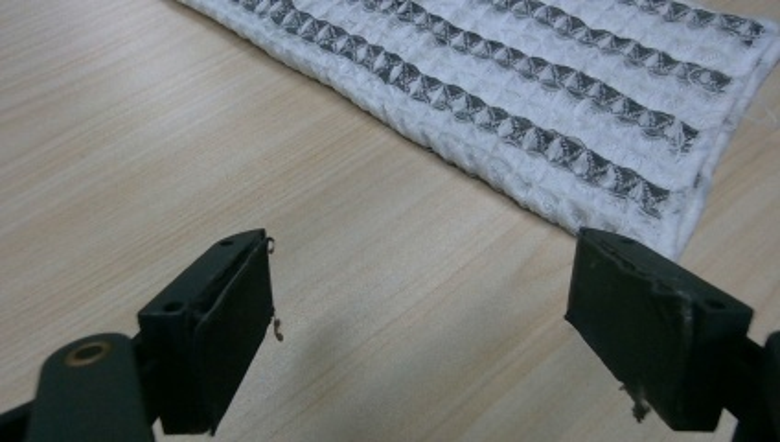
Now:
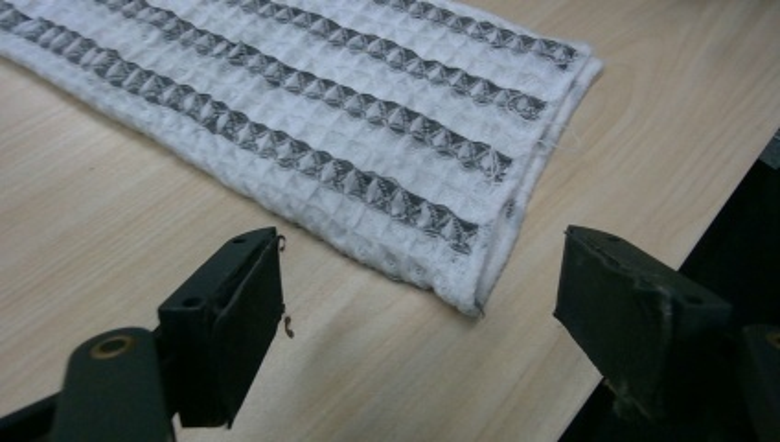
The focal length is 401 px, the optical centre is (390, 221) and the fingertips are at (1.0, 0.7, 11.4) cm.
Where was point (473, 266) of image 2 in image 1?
[668, 229]
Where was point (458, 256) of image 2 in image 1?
[650, 219]
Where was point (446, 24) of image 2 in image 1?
out of view
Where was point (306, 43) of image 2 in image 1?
[470, 5]
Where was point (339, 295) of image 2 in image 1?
[520, 247]
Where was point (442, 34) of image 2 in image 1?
[609, 4]
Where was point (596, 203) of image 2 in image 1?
out of view
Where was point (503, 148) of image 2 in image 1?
[686, 119]
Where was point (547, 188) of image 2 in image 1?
[732, 164]
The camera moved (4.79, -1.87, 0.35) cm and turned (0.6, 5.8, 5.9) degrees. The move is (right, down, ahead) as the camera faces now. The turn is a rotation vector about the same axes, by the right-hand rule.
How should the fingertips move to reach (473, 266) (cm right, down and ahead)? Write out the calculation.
Match in image 1: (668, 229)
Lens distortion: small
Corrected for the turn = (668, 229) rotated by (-0.6, -5.8, -5.9) degrees = (611, 208)
Shift in x = 611 - 473 = 138 px
Pixels from centre = 611 - 390 = 221 px
Depth = (focal length * move right - pixels from centre * move ahead) / shift = (401 * 4.79 - 221 * 0.35) / 138 = (1920.79 - 77.35) / 138 = 1843.44 / 138 = 13.4 cm
Right of the camera = (x - centre x) * depth / focal length = (473 - 390) * 13.4 / 401 = 2.8 cm
Down from the camera = (y - centre y) * depth / focal length = (266 - 221) * 13.4 / 401 = 1.5 cm
From the fingertips = (right, down, depth) - fingertips = (2.8, 1.5, 13.4) - (1.0, 0.7, 11.4) = (1.8, 0.8, 2.0) cm
Between the fingers? no
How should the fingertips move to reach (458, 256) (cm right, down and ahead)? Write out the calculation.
Match in image 1: (650, 219)
Lens distortion: small
Corrected for the turn = (650, 219) rotated by (-0.6, -5.8, -5.9) degrees = (594, 200)
Shift in x = 594 - 458 = 136 px
Pixels from centre = 594 - 390 = 204 px
Depth = (focal length * move right - pixels from centre * move ahead) / shift = (401 * 4.79 - 204 * 0.35) / 136 = (1920.79 - 71.4) / 136 = 1849.39 / 136 = 13.6 cm
Right of the camera = (x - centre x) * depth / focal length = (458 - 390) * 13.6 / 401 = 2.3 cm
Down from the camera = (y - centre y) * depth / focal length = (256 - 221) * 13.6 / 401 = 1.2 cm
From the fingertips = (right, down, depth) - fingertips = (2.3, 1.2, 13.6) - (1.0, 0.7, 11.4) = (1.3, 0.5, 2.2) cm
Between the fingers? no
